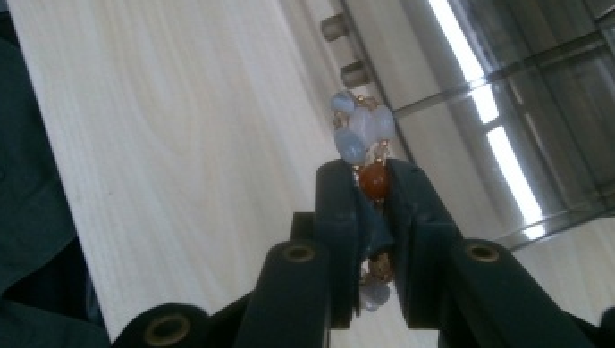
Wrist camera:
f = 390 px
the depth at point x=419, y=188?
(A) 3.5 in
(B) 4.9 in
(A) 3.5 in
camera to the shiny flat tray at pixel x=490, y=129 distance pls
(A) 3.6 in
(B) 8.6 in
(C) 5.6 in
(B) 8.6 in
Quick check: how far is the shiny flat tray at pixel x=490, y=129 from point x=163, y=41?
(A) 3.6 in
(B) 11.0 in
(C) 5.3 in
(D) 7.6 in
(D) 7.6 in
In the actual world, point x=555, y=13 is how far from point x=419, y=188?
(A) 8.4 in
(B) 18.2 in
(A) 8.4 in
From this vantage point, how far off is point x=555, y=13?
(A) 18.1 in
(B) 4.4 in
(C) 8.9 in
(D) 2.2 in
(C) 8.9 in
